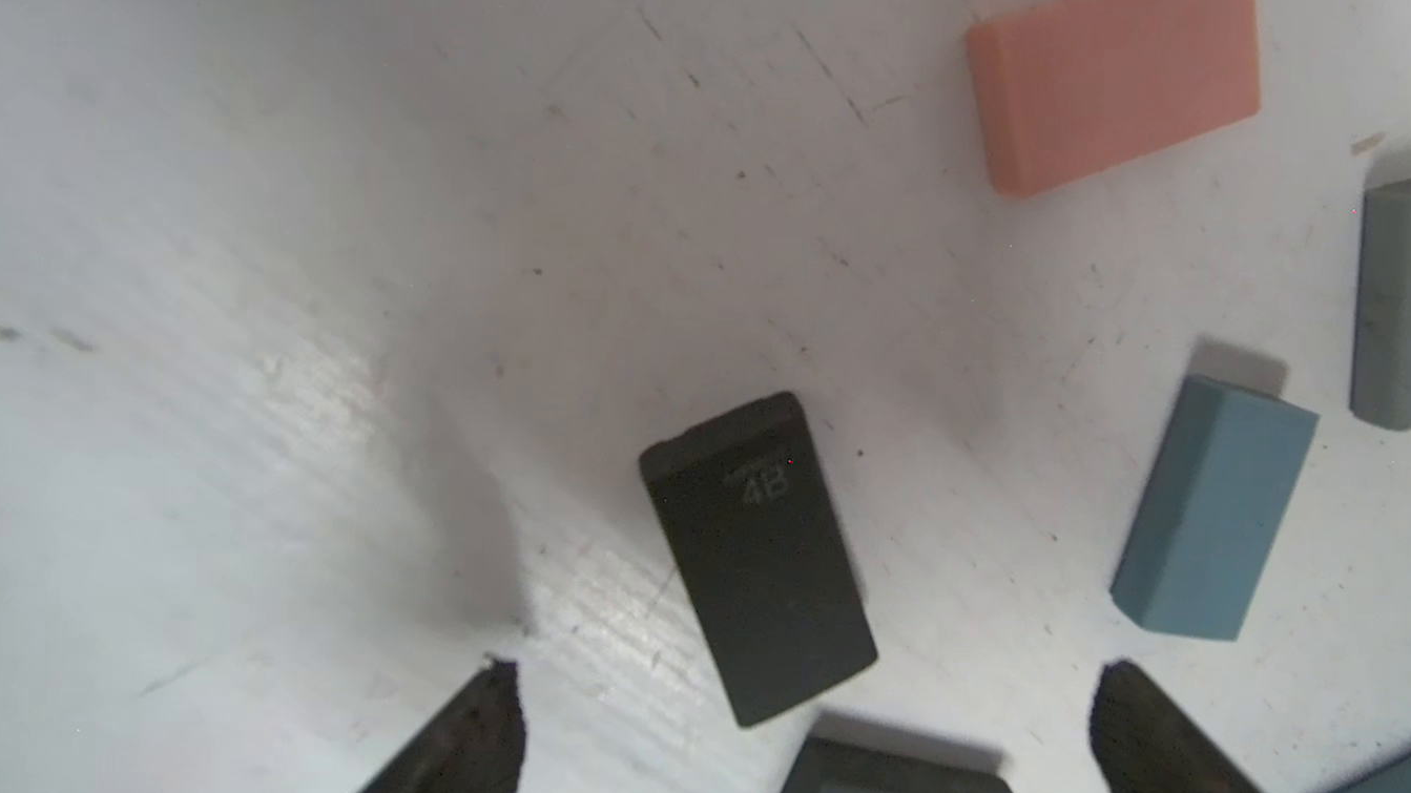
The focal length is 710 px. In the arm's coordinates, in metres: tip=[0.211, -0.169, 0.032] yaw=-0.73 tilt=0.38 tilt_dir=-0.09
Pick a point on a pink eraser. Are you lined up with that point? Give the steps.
Pink eraser: at (1113, 66)
Where the gripper would land: (768, 621)
Error right in the picture ~ 0.053 m
Error up in the picture ~ 0.077 m
Picture right, in the arm's axes = (cos(yaw), sin(yaw)) = (cos(-0.73), sin(-0.73)) = (0.745, -0.667)
Picture up, in the arm's axes = (-sin(yaw), cos(yaw)) = (0.667, 0.745)
Move = error right * picture right + error up * picture up = 0.053 * (0.745, -0.667) + 0.077 * (0.667, 0.745) = (0.091, 0.022) m
Target = tip + move = (0.211, -0.169) + (0.091, 0.022) = (0.302, -0.147) m
Distance to move = sqrt(0.091**2 + 0.022**2) = 0.094 m
Lined up (within 0.02 m)? 0.094 >= 0.02, so no
